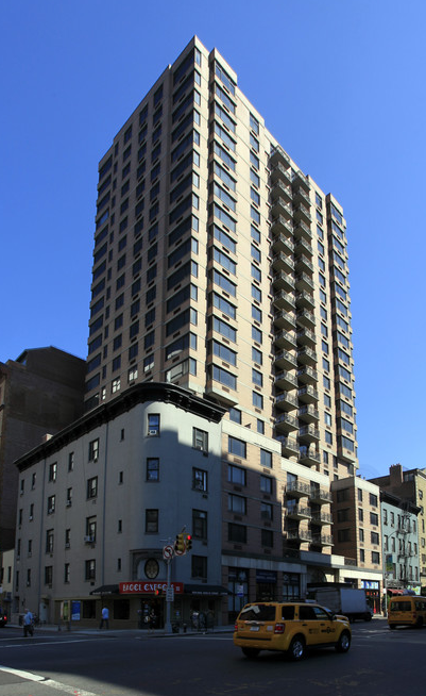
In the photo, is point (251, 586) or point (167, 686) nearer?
point (167, 686)

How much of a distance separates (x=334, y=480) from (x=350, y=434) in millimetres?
8196

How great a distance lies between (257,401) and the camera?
58586 mm

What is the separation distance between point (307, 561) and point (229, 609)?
13942 mm

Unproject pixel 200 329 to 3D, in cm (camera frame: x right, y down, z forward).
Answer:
(-111, -162, 5311)

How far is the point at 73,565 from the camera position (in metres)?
48.0

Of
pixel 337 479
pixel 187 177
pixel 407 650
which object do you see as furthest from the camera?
pixel 337 479

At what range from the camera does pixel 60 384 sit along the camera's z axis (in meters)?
75.4

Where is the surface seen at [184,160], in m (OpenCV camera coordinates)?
(-2.85, -18.63, 60.66)

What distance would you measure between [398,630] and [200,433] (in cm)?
1976

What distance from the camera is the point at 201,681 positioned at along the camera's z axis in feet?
41.3

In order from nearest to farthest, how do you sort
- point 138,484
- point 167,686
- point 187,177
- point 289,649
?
point 167,686 → point 289,649 → point 138,484 → point 187,177

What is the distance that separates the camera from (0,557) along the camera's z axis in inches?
2573

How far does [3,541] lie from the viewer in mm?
64992

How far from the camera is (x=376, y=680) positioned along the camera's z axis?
42.5 feet

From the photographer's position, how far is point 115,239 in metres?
72.4

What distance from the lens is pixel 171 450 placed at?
1695 inches

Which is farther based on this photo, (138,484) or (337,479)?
(337,479)

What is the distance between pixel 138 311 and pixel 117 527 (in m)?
25.7

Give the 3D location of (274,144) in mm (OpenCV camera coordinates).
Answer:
(7626, -25182, 75603)

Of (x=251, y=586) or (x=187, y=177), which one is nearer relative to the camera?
(x=251, y=586)

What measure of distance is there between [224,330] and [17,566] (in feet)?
101

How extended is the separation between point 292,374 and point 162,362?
17.3m
